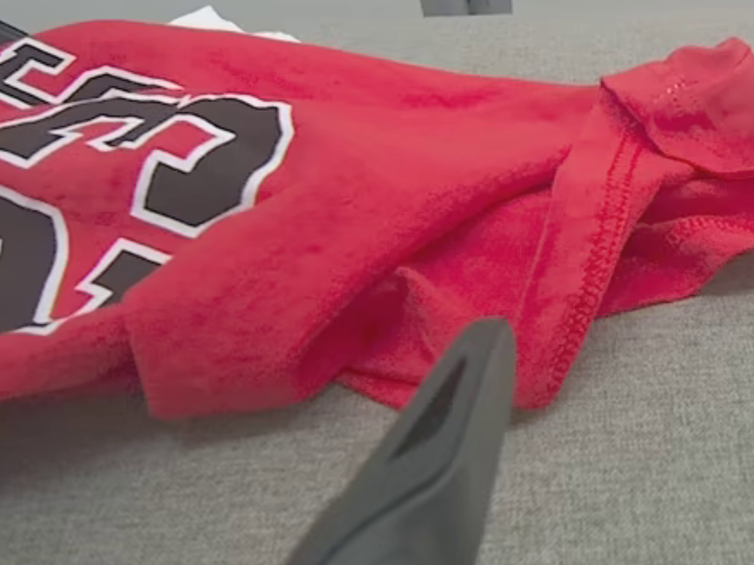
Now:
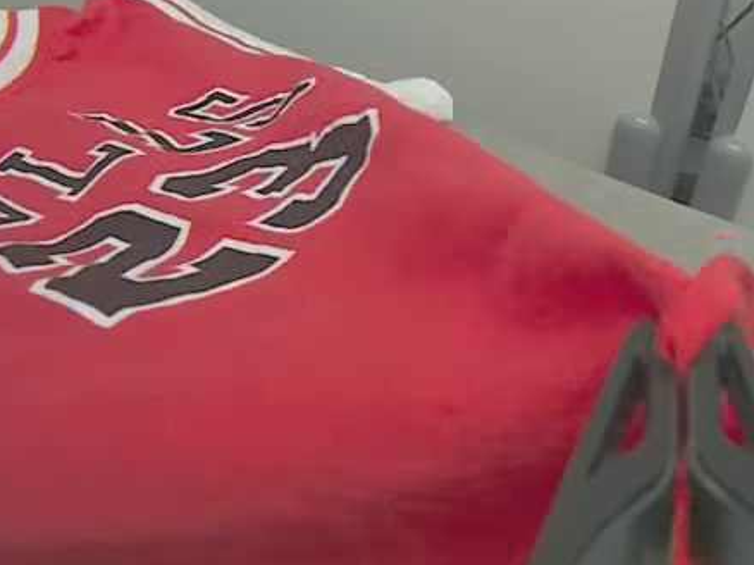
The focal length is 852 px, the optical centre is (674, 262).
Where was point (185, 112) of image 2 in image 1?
out of view
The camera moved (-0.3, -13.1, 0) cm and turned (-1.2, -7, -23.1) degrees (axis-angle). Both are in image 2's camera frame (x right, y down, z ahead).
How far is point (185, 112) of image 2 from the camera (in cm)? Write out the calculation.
Same point in image 1: out of view, so can't triangulate
Estimated depth ≈ 32.3 cm
